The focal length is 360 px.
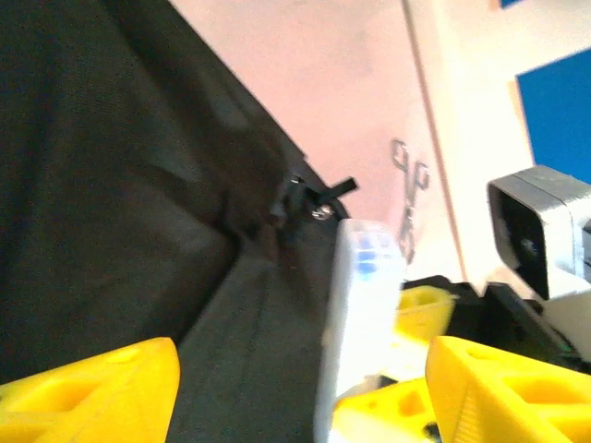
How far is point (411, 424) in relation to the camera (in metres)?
0.126

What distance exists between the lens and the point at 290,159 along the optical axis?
0.256 m

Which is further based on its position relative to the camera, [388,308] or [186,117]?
[186,117]

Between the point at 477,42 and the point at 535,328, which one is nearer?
the point at 535,328

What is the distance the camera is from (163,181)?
0.185 m

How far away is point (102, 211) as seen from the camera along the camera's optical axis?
0.545 feet

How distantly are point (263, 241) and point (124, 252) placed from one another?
88 mm

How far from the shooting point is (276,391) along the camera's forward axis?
25.1 centimetres

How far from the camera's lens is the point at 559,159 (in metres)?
0.569

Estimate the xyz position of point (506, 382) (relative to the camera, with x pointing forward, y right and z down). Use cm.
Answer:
(6.9, 4.1, 3.1)

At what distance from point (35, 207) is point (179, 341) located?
0.319 feet

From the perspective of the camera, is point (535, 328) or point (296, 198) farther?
point (296, 198)

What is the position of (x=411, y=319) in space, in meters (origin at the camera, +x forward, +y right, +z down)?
(0.174, 0.055, 0.048)

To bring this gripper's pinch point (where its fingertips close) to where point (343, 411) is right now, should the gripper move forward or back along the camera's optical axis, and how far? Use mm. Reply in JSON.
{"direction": "forward", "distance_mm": 43}

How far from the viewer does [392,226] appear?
19.14 inches

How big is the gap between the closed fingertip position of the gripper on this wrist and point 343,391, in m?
0.056

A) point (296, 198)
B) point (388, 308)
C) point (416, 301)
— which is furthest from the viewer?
point (296, 198)

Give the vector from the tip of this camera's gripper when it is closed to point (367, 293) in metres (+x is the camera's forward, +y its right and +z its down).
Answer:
(0.027, 0.022, -0.011)

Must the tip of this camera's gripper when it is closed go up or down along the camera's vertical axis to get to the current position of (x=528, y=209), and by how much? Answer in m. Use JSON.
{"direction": "up", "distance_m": 0.039}

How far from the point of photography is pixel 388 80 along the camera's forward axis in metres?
0.539

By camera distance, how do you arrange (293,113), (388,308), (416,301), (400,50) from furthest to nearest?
(400,50) > (293,113) > (416,301) > (388,308)

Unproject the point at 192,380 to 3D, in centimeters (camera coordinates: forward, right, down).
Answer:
(20.0, -5.7, 8.8)

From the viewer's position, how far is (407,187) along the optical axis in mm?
533

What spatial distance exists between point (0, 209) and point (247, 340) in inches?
5.81

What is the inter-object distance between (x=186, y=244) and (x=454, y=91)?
2.060 ft

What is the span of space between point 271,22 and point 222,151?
22.5cm

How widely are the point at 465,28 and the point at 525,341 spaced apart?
0.645 metres
